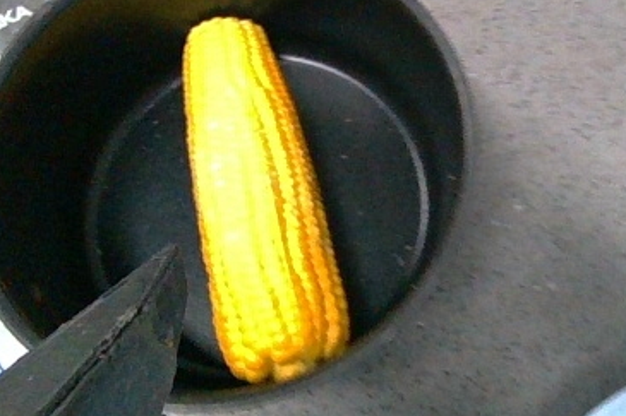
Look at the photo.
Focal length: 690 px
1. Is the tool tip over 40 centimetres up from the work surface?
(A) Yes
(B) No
(B)
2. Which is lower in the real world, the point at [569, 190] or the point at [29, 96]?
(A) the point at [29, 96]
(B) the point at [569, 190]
(B)
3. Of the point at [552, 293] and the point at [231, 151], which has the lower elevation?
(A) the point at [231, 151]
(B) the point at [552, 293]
(B)
